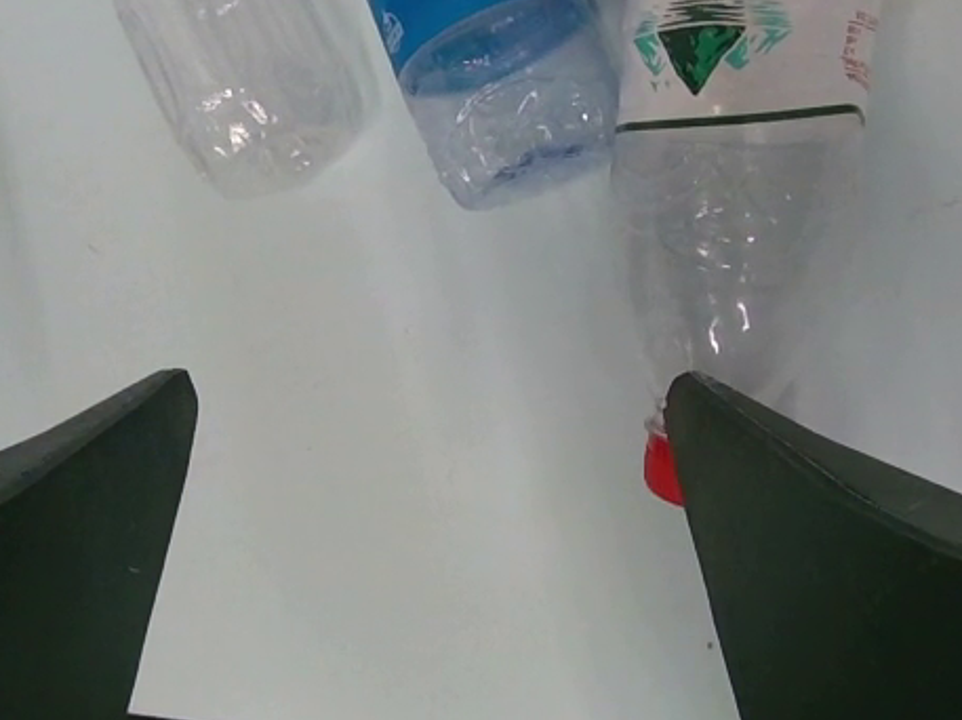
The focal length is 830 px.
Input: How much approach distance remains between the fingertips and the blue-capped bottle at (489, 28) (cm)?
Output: 11.9
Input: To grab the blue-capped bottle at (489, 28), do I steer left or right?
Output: right
